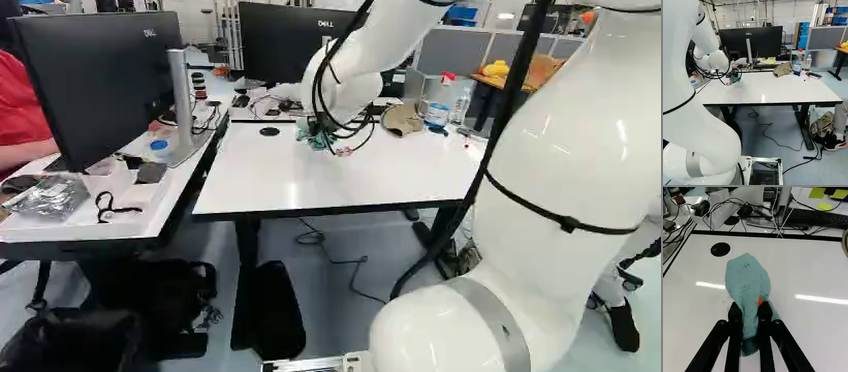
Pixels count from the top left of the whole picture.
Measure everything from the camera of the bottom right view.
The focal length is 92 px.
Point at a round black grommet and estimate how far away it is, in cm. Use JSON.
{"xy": [720, 249], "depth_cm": 39.8}
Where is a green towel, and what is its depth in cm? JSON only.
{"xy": [747, 277], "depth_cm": 12.9}
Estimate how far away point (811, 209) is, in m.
0.518
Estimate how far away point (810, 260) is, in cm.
35.8
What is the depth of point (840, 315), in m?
0.259
